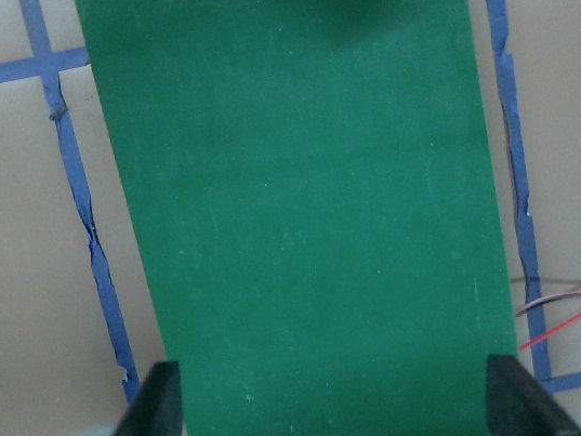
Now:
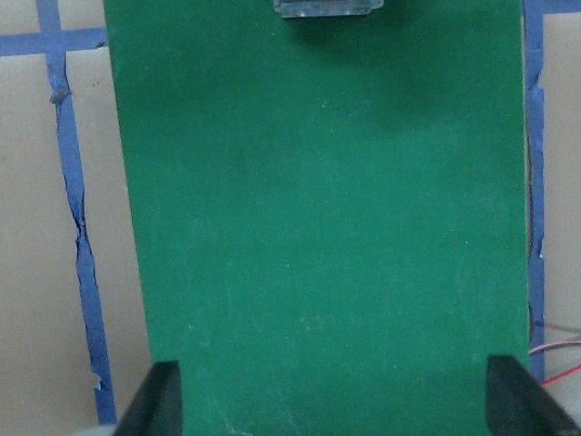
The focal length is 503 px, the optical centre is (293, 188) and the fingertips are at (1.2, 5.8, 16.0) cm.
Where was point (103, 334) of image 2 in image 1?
[124, 329]
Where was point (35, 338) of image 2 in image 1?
[62, 338]
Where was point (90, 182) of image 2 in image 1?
[95, 189]
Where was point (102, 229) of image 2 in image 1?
[111, 232]
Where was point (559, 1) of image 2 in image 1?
out of view
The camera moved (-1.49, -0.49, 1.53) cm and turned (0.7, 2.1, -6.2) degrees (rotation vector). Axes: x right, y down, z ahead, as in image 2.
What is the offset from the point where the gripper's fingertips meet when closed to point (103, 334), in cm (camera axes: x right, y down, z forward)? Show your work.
In image 1: (124, 329)
Lens distortion: small
Without the rotation = (124, 329) rotated by (-0.7, -2.1, 6.2) degrees = (88, 317)
Shift in y = 317 - 334 = -17 px
Pixels from centre = 317 - 188 = 129 px
Depth = (focal length · move down - pixels from centre · move ahead) / shift = (503 · (-0.49) - 129 · 1.53) / (-17) = (-246.47 - 197.37) / (-17) = -443.84 / (-17) = 26.1 cm
Right of the camera = (x - centre x) · depth / focal length = (103 - 293) · 26.1 / 503 = -9.9 cm
Down from the camera = (y - centre y) · depth / focal length = (334 - 188) · 26.1 / 503 = 7.6 cm
Offset = (right, down, depth) - fingertips = (-9.9, 7.6, 26.1) - (1.2, 5.8, 16.0) = (-11.1, 1.8, 10.1) cm
Between the fingers? no
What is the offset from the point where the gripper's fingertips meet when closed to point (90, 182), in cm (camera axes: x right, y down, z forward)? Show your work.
In image 1: (95, 189)
Lens distortion: small
Without the rotation = (95, 189) rotated by (-0.7, -2.1, 6.2) degrees = (74, 172)
Shift in x = 74 - 90 = -16 px
Pixels from centre = 74 - 293 = -219 px
Depth = (focal length · move right - pixels from centre · move ahead) / shift = (503 · (-1.49) - (-219) · 1.53) / (-16) = (-749.47 - (-335.07)) / (-16) = -414.4 / (-16) = 25.9 cm
Right of the camera = (x - centre x) · depth / focal length = (90 - 293) · 25.9 / 503 = -10.5 cm
Down from the camera = (y - centre y) · depth / focal length = (182 - 188) · 25.9 / 503 = -0.3 cm
Offset = (right, down, depth) - fingertips = (-10.5, -0.3, 25.9) - (1.2, 5.8, 16.0) = (-11.7, -6.1, 9.9) cm
Between the fingers? no
